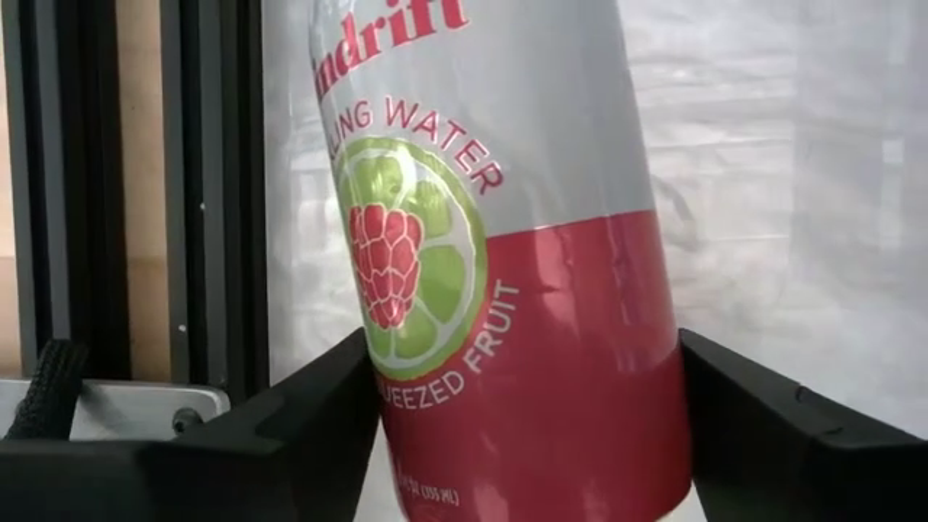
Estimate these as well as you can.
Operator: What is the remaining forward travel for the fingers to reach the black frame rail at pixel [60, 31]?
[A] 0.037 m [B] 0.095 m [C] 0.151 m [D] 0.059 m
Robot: D
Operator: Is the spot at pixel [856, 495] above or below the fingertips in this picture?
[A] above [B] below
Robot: B
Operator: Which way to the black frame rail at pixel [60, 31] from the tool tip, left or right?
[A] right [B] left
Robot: B
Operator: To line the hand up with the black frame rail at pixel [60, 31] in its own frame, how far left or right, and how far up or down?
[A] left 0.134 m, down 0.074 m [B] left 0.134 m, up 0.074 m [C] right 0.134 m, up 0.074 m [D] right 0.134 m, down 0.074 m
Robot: B
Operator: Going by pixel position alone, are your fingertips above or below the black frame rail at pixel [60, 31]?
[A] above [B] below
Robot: B
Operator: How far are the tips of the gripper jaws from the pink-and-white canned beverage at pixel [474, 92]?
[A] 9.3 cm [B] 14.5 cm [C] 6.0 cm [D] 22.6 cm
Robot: C
